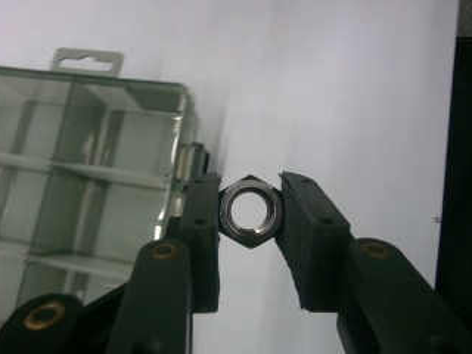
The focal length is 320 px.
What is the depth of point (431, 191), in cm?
17.9
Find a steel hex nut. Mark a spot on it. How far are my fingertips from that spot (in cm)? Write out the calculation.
Where the fingertips would meet: pixel (251, 198), depth ~ 11.4 cm
Steel hex nut: pixel (252, 236), depth ~ 9.1 cm
Ahead = object depth - fingertip depth = 9.1 - 11.4 = -2.3 cm
Right of the fingertips ~ -0.1 cm
Down from the fingertips ~ 0.9 cm
Distance = sqrt(ahead**2 + right**2 + down**2) = sqrt((-2.3)**2 + (-0.1)**2 + 0.9**2) = 2.5 cm
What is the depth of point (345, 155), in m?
0.19
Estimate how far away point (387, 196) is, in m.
0.18
